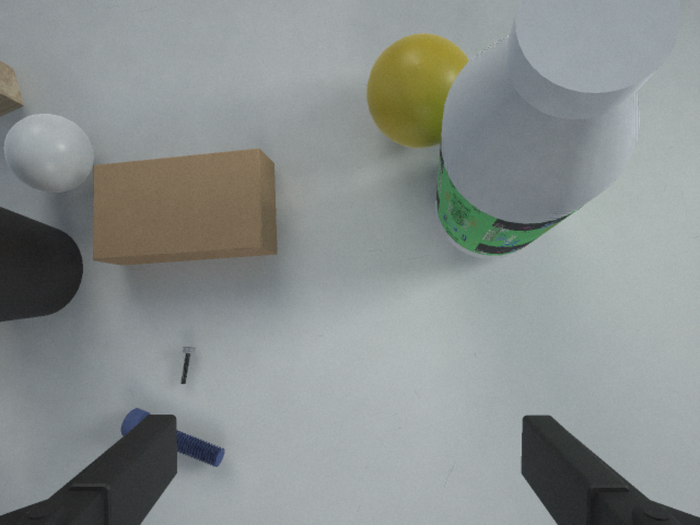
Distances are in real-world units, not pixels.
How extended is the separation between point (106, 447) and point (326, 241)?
16.8 centimetres

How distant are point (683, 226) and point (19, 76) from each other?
1.274 ft

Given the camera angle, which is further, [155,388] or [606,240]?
[155,388]

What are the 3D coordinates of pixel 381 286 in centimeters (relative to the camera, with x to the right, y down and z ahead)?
(1.6, 1.2, 26.6)

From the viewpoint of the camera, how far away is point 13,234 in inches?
9.48

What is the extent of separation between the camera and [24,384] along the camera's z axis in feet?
0.96

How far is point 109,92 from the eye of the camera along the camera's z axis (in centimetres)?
30.3

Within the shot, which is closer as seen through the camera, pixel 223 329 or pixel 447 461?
pixel 447 461

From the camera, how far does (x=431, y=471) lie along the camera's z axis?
0.829ft

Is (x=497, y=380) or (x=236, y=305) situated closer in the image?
(x=497, y=380)

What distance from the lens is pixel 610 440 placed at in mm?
242

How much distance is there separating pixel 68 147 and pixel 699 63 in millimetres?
328

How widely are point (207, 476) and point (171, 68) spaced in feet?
0.77

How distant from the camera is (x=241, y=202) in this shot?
25.4 centimetres

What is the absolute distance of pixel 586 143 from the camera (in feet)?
0.40

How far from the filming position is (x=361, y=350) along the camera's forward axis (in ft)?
0.87

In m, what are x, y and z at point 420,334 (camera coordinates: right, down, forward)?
(0.036, 0.037, 0.261)
